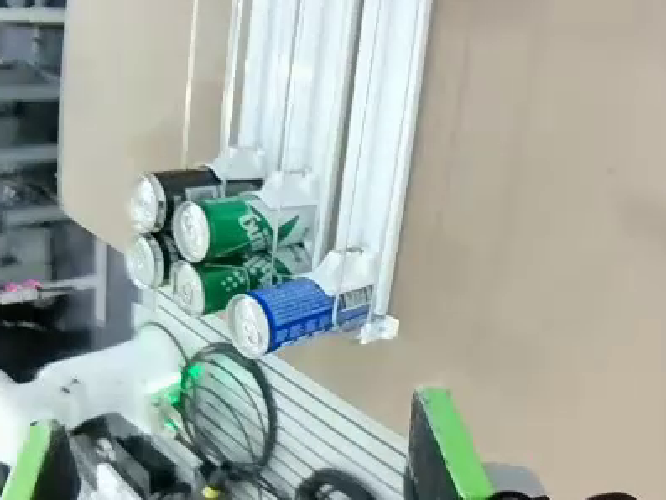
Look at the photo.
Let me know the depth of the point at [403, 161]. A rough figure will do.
Depth: 20 inches.
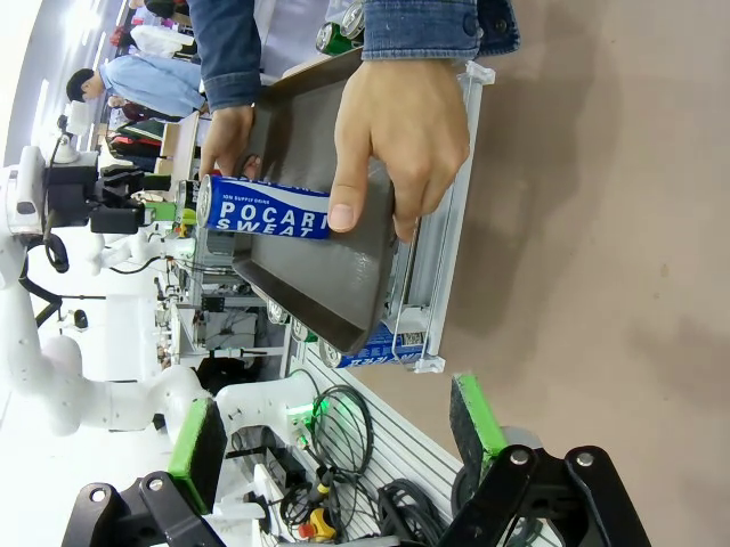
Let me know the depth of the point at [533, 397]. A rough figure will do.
Depth: 16 inches.
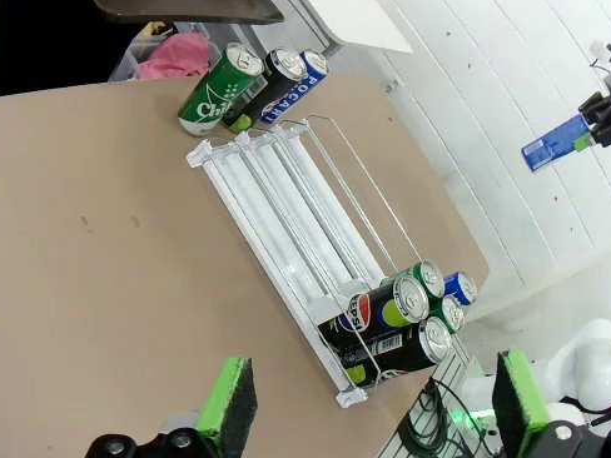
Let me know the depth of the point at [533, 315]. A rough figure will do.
Depth: 72 inches.
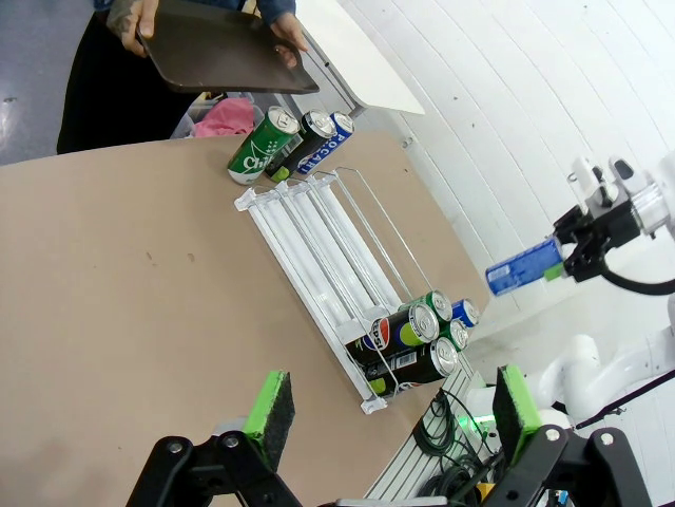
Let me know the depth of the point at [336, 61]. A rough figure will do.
Depth: 44 inches.
